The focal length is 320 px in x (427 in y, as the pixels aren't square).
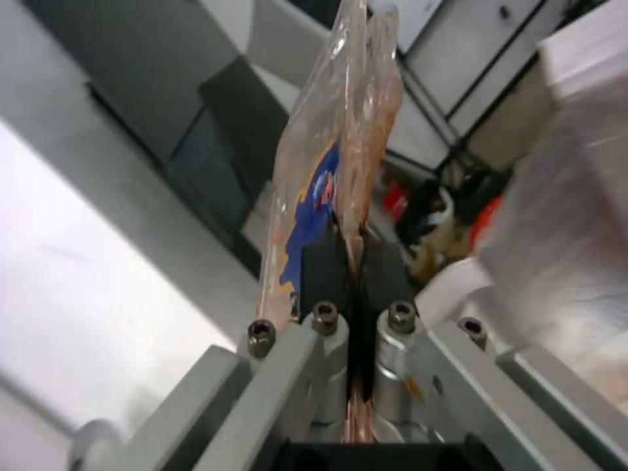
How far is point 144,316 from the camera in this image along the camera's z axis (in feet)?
2.525

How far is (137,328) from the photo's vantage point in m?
0.784

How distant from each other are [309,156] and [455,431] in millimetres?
119

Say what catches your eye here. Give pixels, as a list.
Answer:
- tray (334, 163)

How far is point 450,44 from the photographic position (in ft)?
8.266

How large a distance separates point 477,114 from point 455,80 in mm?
301

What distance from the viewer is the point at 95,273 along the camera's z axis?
28.85 inches

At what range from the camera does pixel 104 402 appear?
2.913 ft

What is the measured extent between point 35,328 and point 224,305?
1.564 ft

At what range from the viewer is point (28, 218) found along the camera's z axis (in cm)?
68.8

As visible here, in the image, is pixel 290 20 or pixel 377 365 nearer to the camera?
pixel 377 365

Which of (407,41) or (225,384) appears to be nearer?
(225,384)

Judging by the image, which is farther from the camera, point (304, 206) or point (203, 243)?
point (203, 243)

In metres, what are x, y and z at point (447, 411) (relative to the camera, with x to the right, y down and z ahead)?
(0.030, 0.031, 0.073)

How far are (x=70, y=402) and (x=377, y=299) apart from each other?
1.122m

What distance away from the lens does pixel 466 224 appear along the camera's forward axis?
192.3 cm

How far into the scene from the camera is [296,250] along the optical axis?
160mm

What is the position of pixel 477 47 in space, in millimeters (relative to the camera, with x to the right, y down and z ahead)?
(1289, -1124, 2513)
